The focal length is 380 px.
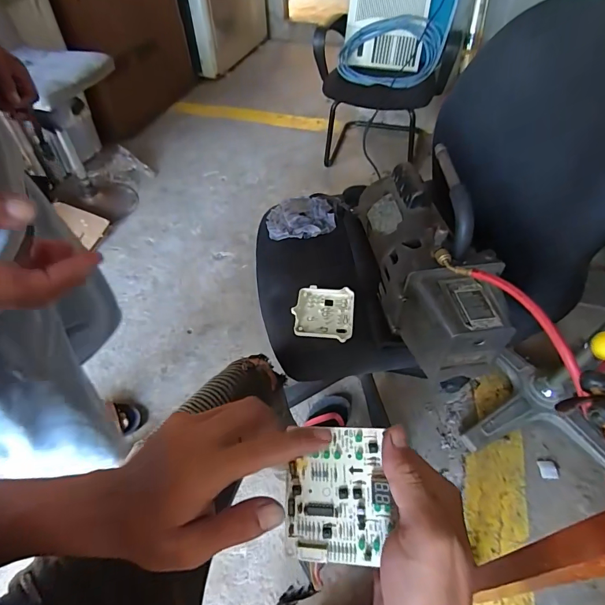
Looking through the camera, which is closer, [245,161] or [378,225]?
[378,225]

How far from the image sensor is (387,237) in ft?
2.24

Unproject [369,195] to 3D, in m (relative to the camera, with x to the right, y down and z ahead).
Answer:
(0.134, -0.216, 0.768)

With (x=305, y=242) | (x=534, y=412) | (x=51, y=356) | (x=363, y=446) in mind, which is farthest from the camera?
(x=534, y=412)

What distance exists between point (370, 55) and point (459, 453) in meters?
1.69

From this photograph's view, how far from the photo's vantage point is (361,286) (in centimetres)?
71.9

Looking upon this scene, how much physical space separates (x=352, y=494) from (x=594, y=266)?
1.63 metres

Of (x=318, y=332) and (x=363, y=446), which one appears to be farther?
(x=318, y=332)

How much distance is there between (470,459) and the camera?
1.02 metres

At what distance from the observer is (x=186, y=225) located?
1.67 m

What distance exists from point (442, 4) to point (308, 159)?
2.732 feet

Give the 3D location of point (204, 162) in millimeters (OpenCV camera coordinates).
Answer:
(-514, -739, 2000)

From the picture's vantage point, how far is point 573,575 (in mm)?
504

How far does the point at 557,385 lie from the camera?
1057 millimetres

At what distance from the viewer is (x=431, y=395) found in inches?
45.61

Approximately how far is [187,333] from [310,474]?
43.55 inches

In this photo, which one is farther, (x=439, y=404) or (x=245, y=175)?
(x=245, y=175)

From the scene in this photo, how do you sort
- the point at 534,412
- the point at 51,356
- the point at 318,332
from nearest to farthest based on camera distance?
1. the point at 51,356
2. the point at 318,332
3. the point at 534,412

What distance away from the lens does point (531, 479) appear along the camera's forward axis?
3.300ft

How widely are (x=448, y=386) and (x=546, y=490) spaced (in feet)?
1.09

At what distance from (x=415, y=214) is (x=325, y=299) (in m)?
0.22

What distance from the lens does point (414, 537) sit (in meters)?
0.22

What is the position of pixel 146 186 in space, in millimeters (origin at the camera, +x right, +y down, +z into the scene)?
(-773, -577, 1882)
